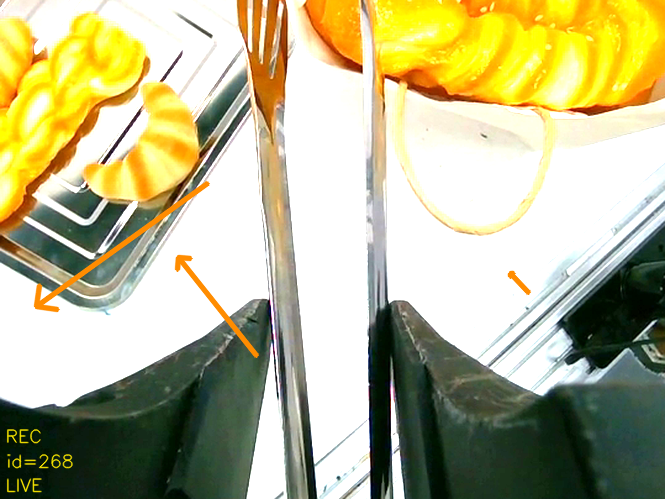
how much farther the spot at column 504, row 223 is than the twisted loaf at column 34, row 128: 3 inches
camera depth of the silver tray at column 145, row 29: 19 inches
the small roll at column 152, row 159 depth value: 17 inches
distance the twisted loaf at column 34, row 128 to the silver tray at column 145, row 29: 6 inches
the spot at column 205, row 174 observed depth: 18 inches
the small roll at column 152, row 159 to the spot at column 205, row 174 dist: 2 inches
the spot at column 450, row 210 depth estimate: 20 inches
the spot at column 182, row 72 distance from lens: 19 inches
